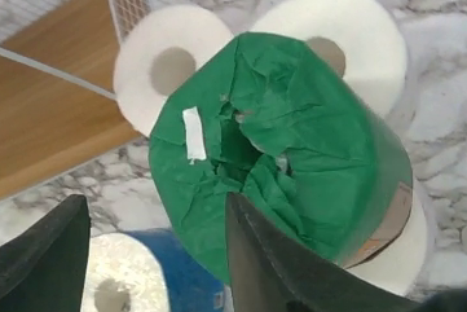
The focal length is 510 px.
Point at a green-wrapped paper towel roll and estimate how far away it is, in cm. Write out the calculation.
Position in the image: (265, 124)
Edge pixels: (191, 254), (356, 96)
Span in the image = √((356 - 191)² + (254 - 96)²) = 228 px
True span ≈ 10.0 cm
Depth = focal length · true span / span in the image = 510 · 10.0 / 228 = 22.4 cm
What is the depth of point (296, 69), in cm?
21.2
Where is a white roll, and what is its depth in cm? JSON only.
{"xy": [343, 23], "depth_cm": 32.6}
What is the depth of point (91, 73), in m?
0.560
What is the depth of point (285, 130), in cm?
21.1
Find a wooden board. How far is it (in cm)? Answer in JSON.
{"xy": [35, 124], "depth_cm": 59.3}
